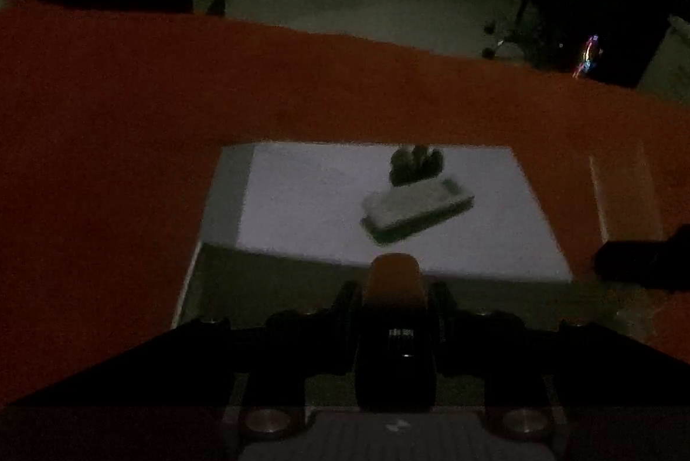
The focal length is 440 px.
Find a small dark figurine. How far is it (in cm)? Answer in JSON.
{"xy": [412, 164], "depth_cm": 52.0}
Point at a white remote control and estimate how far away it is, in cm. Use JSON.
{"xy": [396, 207], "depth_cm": 46.7}
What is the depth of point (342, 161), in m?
0.54
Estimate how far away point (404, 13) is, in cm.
227.0
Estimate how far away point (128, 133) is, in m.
0.51
